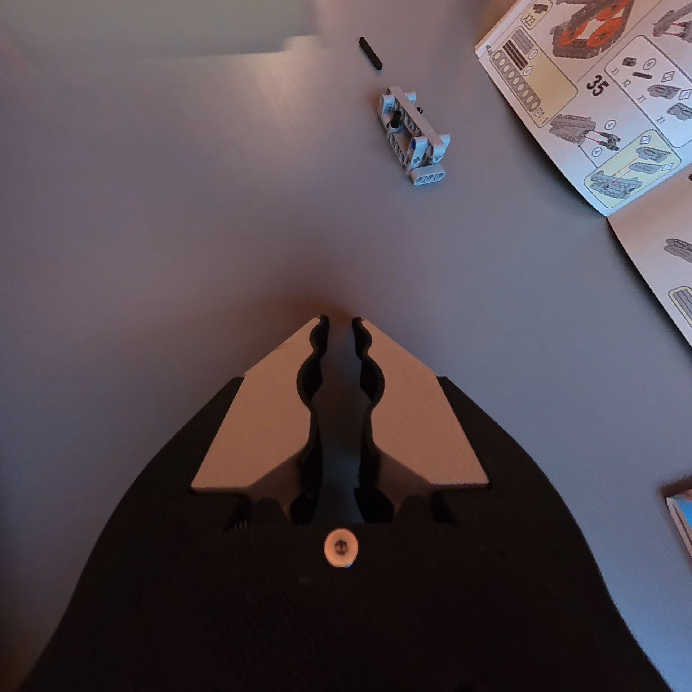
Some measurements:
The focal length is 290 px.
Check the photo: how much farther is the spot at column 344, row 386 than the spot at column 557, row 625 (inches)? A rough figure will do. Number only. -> 4
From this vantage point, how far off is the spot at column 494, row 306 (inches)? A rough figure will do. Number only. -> 7
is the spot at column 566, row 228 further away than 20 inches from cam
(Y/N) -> N
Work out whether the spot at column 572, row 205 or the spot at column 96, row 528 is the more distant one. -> spot at column 572, row 205
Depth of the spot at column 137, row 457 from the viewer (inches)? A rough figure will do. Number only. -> 5
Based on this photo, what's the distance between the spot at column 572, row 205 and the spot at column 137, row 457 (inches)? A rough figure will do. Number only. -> 12
